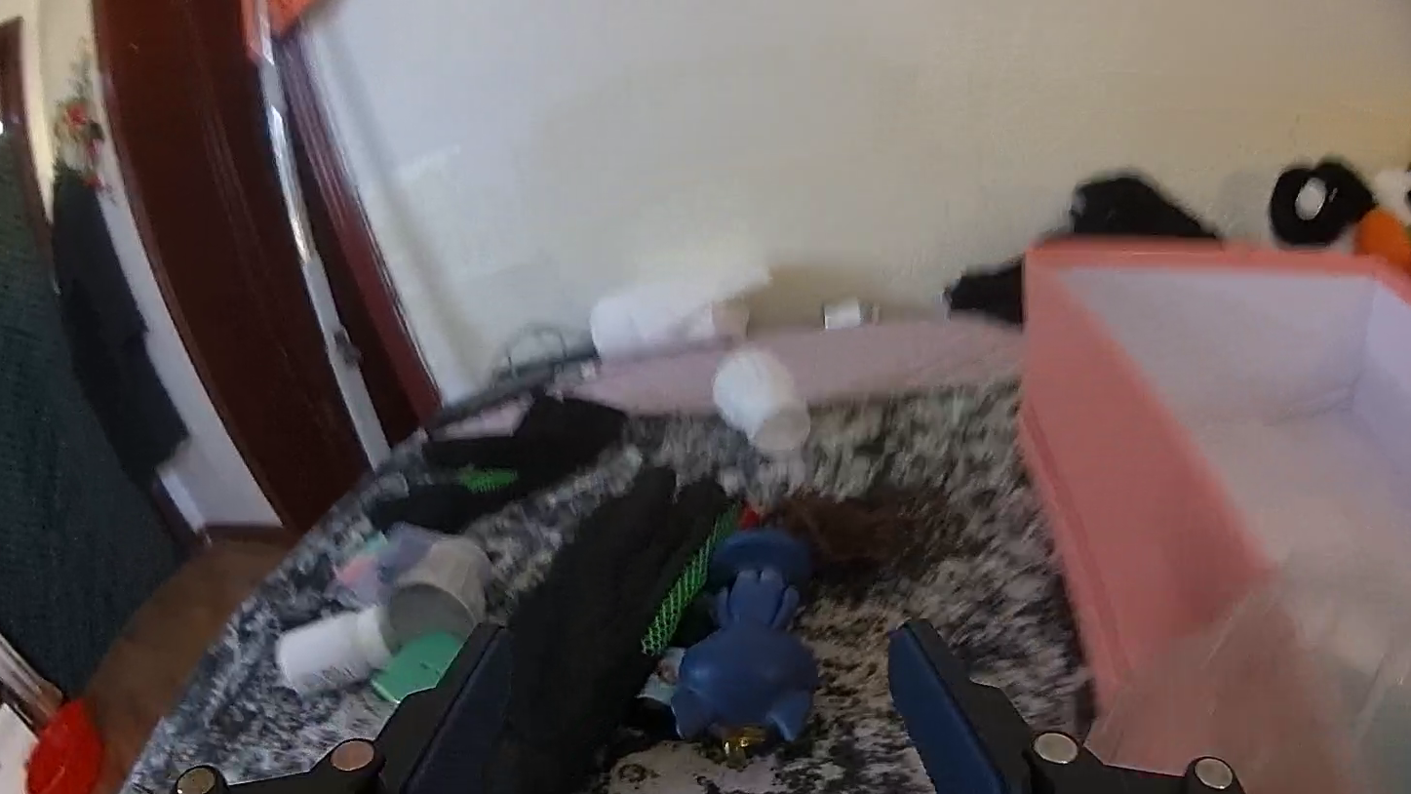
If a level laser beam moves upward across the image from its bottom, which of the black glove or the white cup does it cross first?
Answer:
The black glove.
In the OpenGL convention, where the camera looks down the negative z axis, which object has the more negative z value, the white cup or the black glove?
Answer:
The white cup.
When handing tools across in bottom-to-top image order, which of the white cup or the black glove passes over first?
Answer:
The black glove.
